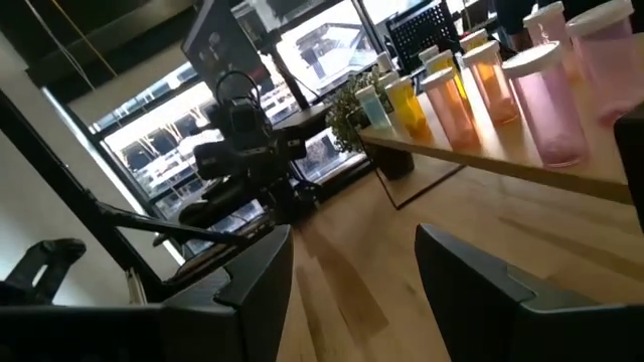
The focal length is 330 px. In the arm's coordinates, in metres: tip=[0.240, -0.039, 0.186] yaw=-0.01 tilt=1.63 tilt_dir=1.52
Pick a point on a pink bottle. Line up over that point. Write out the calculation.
Pink bottle: pixel (533, 69)
Where the gripper would land: below the picture
Error right in the picture ≈ 0.113 m
Error up in the picture ≈ 0.081 m
Picture right, in the arm's axes = (cos(yaw), sin(yaw)) = (cos(-0.01), sin(-0.01)) = (1.000, -0.010)
Picture up, in the arm's axes = (-sin(yaw), cos(yaw)) = (0.010, 1.000)
Move = error right · picture right + error up · picture up = 0.113 · (1.000, -0.010) + 0.081 · (0.010, 1.000) = (0.114, 0.080) m
Goal = tip + move = (0.240, -0.039) + (0.114, 0.080) = (0.354, 0.041) m
Distance to move = √(0.114² + 0.080²) = 0.139 m
Lined up before the move (within 0.02 m)? 0.139 ≥ 0.02, so no
